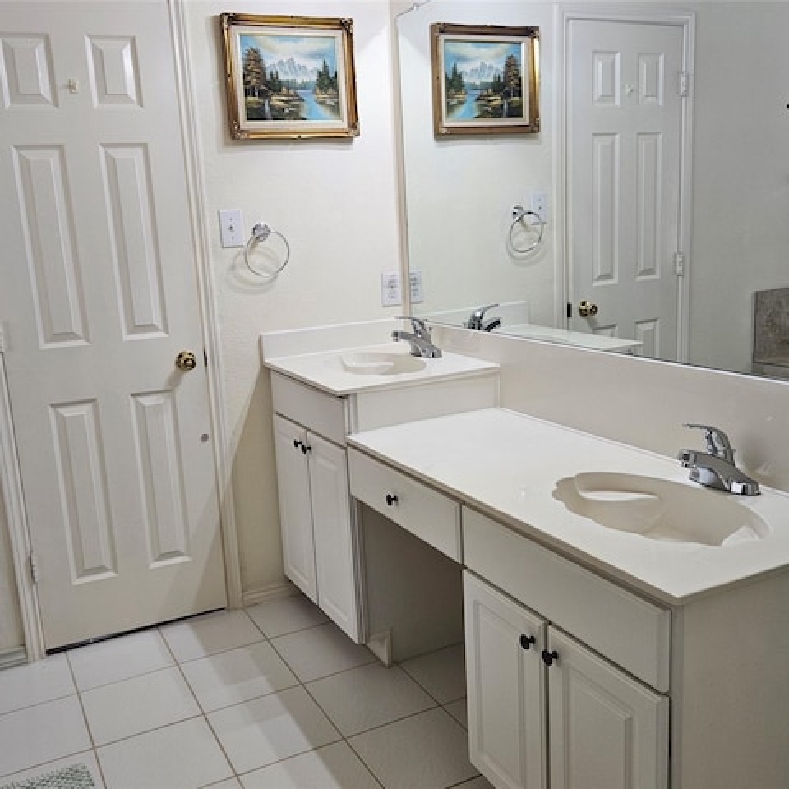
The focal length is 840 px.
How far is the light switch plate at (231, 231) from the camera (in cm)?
280.7
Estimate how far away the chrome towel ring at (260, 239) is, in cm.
284.6
